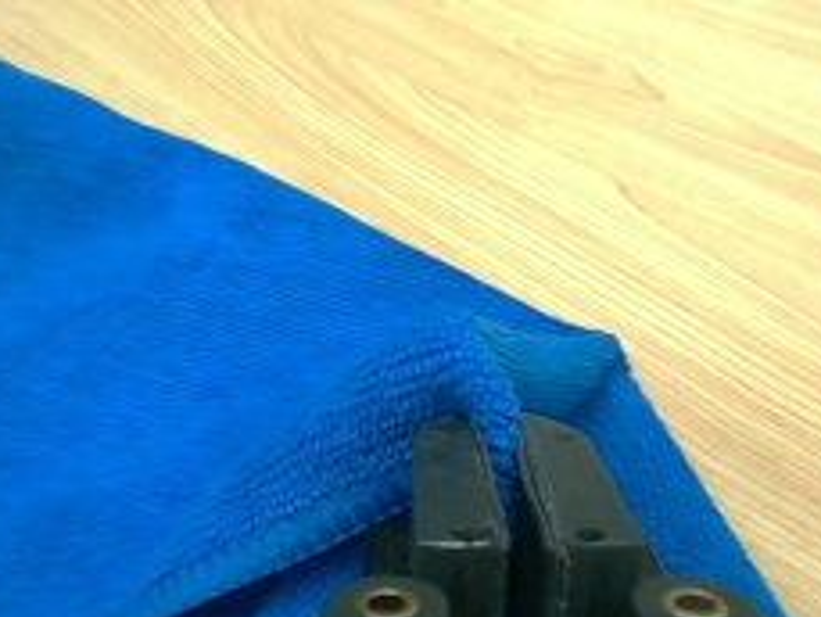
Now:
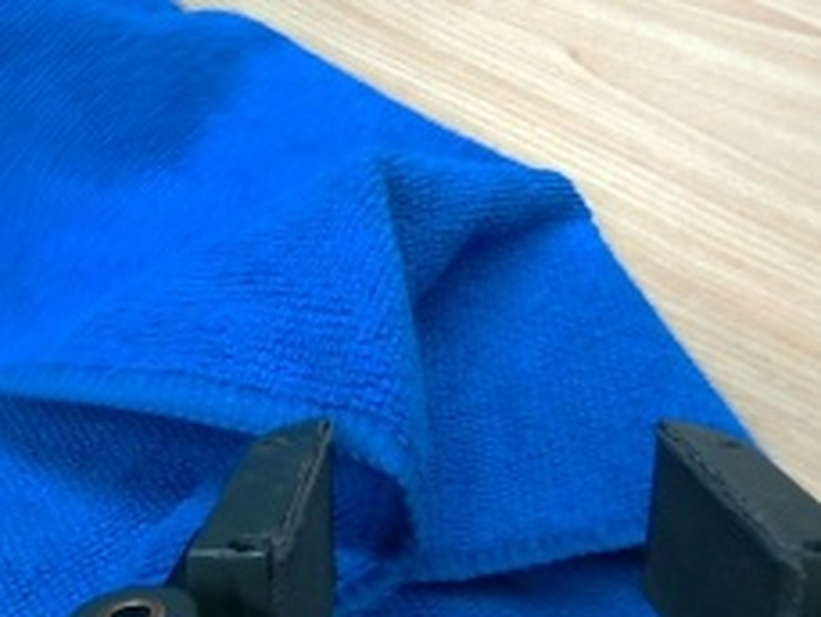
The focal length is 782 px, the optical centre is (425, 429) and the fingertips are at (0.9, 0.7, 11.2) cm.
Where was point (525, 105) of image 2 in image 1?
[573, 239]
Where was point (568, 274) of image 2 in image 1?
[610, 432]
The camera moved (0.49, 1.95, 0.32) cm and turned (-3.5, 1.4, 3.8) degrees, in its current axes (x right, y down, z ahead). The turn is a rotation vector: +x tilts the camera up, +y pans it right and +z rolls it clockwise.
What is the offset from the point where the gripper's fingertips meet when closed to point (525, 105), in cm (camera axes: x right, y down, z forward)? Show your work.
Same point in image 1: (573, 239)
Lens distortion: small
Corrected for the turn = (573, 239) rotated by (3.5, -1.4, -3.8) degrees = (541, 180)
Disparity in y = 180 − 105 = 75 px
Pixels from centre = 180 − 429 = -249 px
Depth = (focal length × move down − pixels from centre × move ahead) ÷ disparity = (782 × 1.95 − (-249) × 0.32) ÷ 75 = (1524.9 − (-79.68)) ÷ 75 = 1604.58 ÷ 75 = 21.4 cm
Right of the camera = (x − centre x) × depth ÷ focal length = (525 − 425) × 21.4 ÷ 782 = 2.7 cm
Down from the camera = (y − centre y) × depth ÷ focal length = (105 − 429) × 21.4 ÷ 782 = -8.9 cm
From the fingertips = (right, down, depth) − fingertips = (2.7, -8.9, 21.4) − (0.9, 0.7, 11.2) = (1.8, -9.6, 10.2) cm
Between the fingers? no
